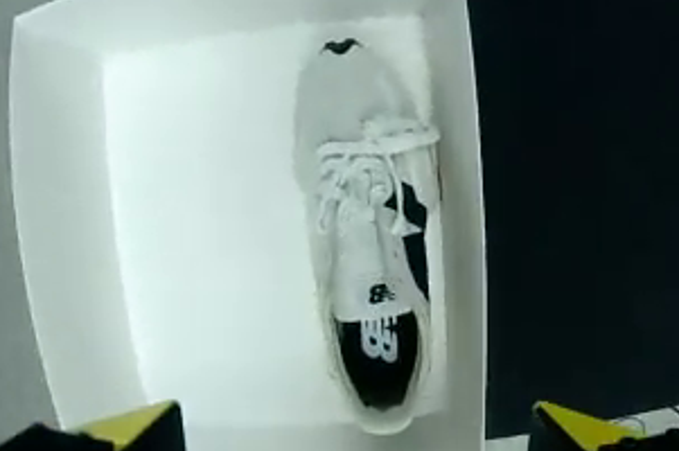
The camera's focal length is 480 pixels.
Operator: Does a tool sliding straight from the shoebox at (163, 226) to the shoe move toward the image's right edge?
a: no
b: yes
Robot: b: yes
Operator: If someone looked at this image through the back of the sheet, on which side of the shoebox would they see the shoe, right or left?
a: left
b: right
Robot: a: left
